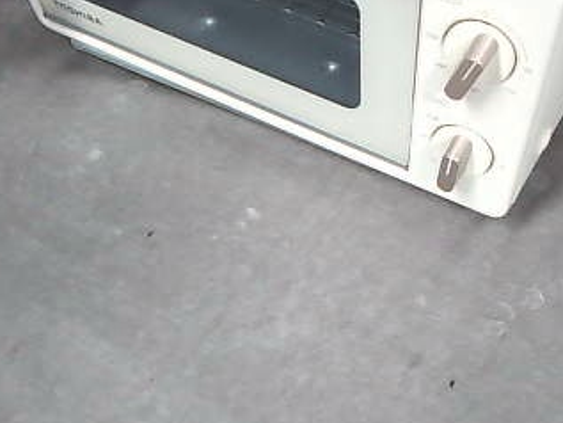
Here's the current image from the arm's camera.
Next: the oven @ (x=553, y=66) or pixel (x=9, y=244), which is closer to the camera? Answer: the oven @ (x=553, y=66)
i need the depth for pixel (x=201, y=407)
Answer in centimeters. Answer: roughly 45.5 cm
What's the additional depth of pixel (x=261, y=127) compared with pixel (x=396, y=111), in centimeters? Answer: roughly 11.3 cm
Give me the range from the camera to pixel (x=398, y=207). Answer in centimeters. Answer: roughly 52.0 cm
